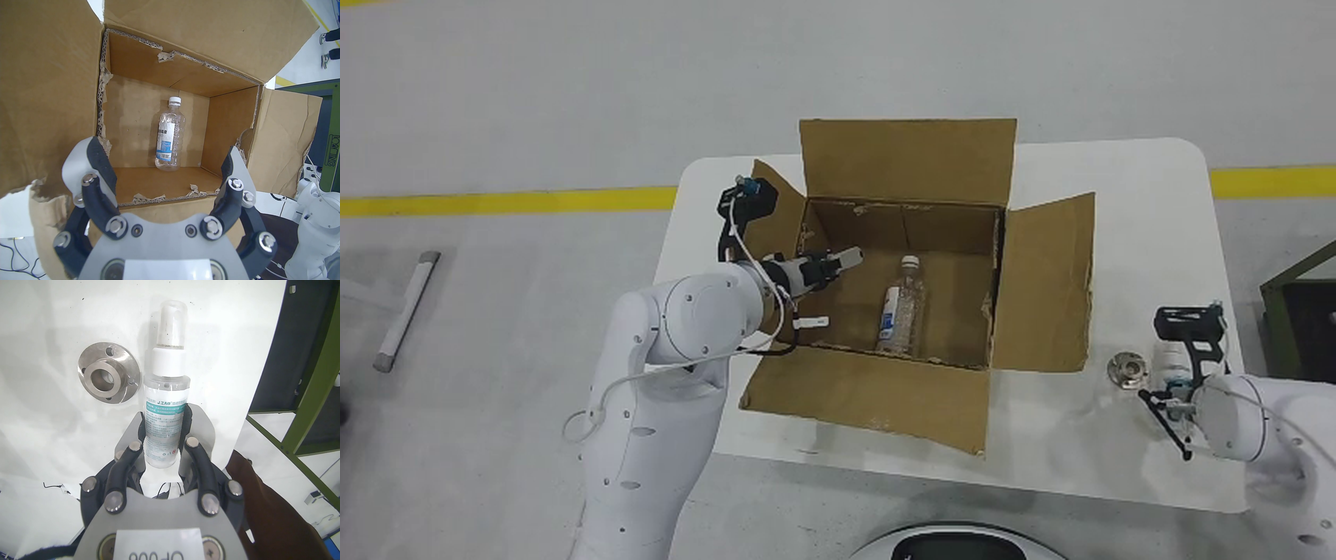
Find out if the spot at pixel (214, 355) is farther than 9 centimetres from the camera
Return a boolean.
True
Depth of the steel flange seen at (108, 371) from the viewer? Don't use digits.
Ten centimetres
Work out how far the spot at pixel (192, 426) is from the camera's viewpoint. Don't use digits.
Nine centimetres
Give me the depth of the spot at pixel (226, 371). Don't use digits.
Twelve centimetres
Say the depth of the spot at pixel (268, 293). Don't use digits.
Nine centimetres
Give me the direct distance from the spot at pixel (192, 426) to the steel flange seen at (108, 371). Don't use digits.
Eight centimetres
